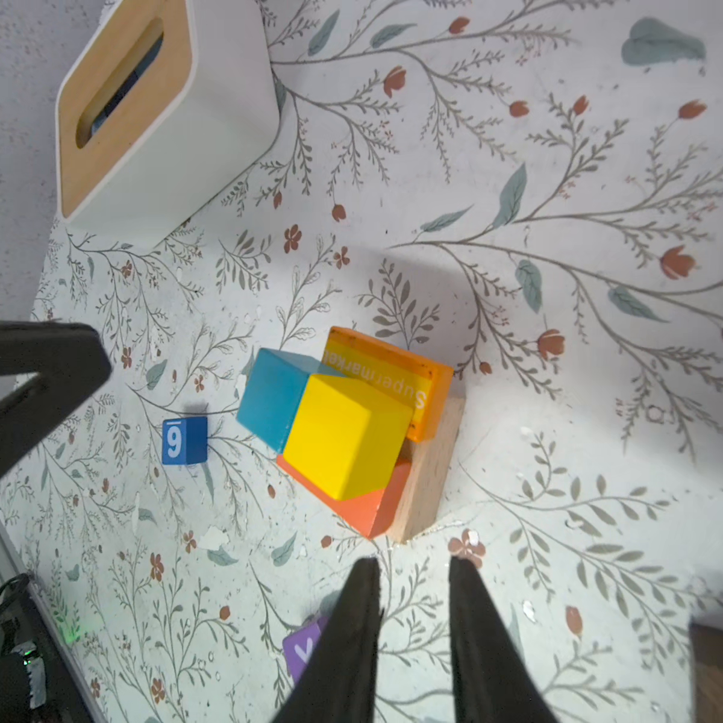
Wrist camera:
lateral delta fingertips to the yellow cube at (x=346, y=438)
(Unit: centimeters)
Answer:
2.0 cm to the left or so.
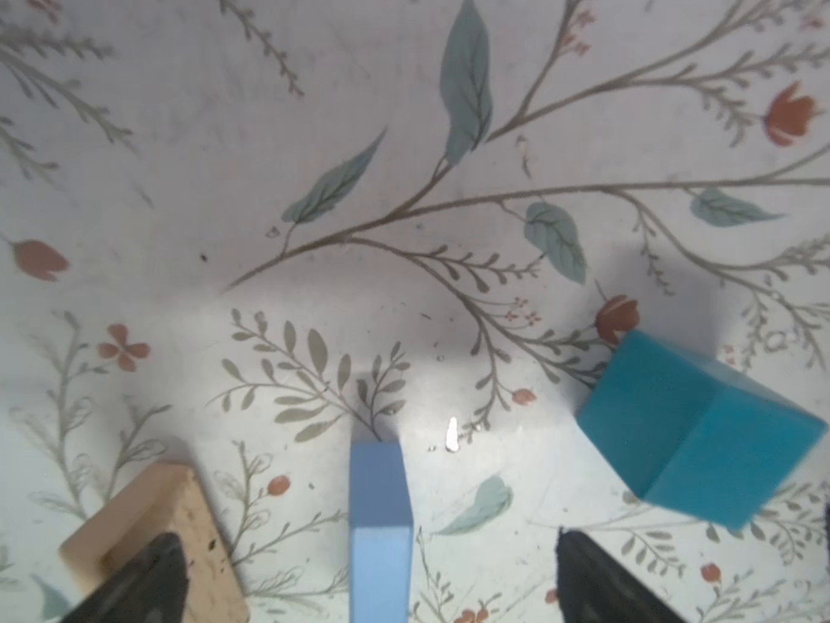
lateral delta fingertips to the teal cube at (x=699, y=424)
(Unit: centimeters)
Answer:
6.7 cm to the right or so.
